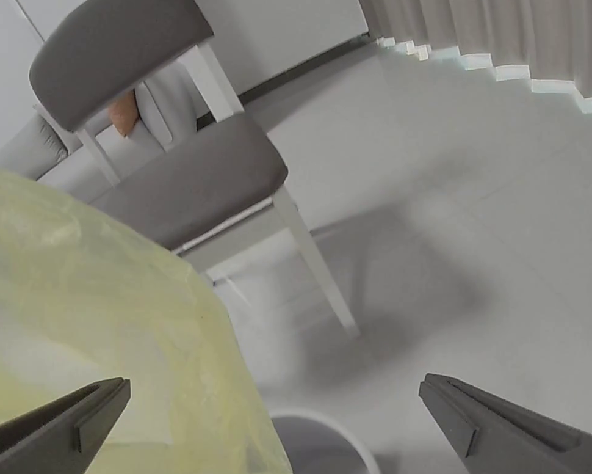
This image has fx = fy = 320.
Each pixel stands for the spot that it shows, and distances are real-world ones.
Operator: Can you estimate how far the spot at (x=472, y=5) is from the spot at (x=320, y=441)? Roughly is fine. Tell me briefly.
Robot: ~163 centimetres
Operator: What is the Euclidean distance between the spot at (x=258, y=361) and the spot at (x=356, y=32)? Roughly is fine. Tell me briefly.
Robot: It's about 222 centimetres.
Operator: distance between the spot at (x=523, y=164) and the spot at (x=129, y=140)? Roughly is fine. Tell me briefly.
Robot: About 156 centimetres apart.
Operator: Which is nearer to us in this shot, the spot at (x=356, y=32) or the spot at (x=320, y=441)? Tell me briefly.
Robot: It's the spot at (x=320, y=441).
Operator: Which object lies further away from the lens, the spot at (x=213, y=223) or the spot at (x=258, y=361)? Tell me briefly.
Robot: The spot at (x=258, y=361) lies farther out.
